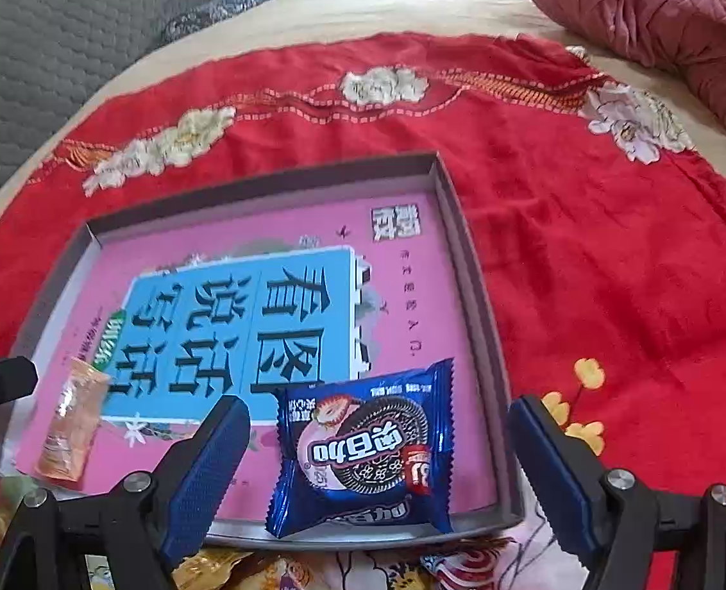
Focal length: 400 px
<question>Could you check which is nearer to the camera, the surface at column 553, row 23 or the surface at column 371, row 67?</question>
<answer>surface at column 371, row 67</answer>
<question>depth from camera for the surface at column 408, row 274
I need it in mm. Digits only.</question>
<answer>224</answer>
<question>Report the depth value at the surface at column 443, row 260. I need it in mm. Digits only.</question>
<answer>225</answer>
<question>depth from camera for the surface at column 192, row 456
I need it in mm. Digits only.</question>
<answer>82</answer>
<question>Please identify which of the surface at column 478, row 507 and the surface at column 381, row 136 is nearest the camera.</question>
<answer>surface at column 478, row 507</answer>
<question>Distance, the surface at column 478, row 507 to the surface at column 381, row 136, in mm? Digits only.</question>
<answer>287</answer>
<question>Tell me the distance between the surface at column 408, row 274 and the surface at column 371, row 67. I need it in mm. Digits only.</question>
<answer>324</answer>
